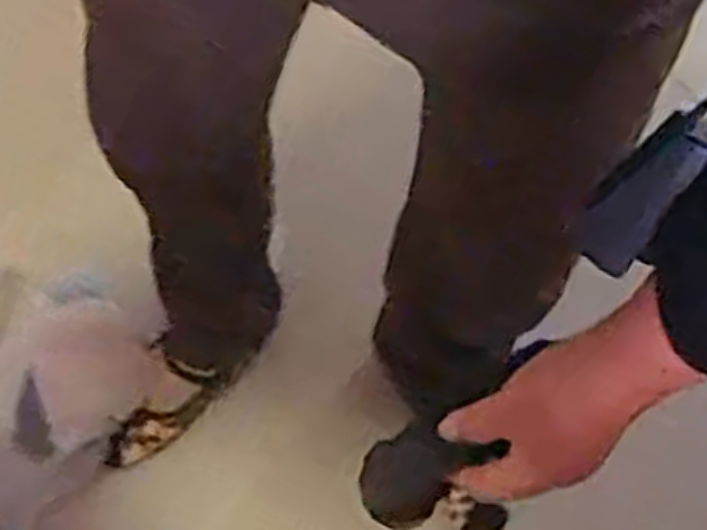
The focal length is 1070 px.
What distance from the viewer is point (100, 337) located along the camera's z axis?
105.1 centimetres

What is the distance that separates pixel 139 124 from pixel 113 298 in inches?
11.55

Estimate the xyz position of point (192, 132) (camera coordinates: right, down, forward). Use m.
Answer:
(-0.130, -0.105, 0.857)

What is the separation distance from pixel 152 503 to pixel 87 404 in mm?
124

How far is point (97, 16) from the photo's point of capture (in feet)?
2.430

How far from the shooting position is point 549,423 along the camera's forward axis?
0.533m

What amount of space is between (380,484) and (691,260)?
0.217m

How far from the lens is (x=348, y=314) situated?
3.738 feet

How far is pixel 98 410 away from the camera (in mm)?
1030

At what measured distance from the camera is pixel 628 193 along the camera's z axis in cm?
46.7

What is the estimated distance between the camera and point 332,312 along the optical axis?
1138 mm

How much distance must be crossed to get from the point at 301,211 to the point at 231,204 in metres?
0.230

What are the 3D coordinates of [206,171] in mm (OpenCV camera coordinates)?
(-123, -77, 888)

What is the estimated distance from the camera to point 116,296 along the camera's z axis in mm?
1071

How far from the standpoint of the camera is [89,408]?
1.026 meters

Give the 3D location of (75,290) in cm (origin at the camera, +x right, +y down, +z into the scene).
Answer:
(-27.9, 2.6, 105.6)

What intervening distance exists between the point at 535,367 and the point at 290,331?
2.031 feet
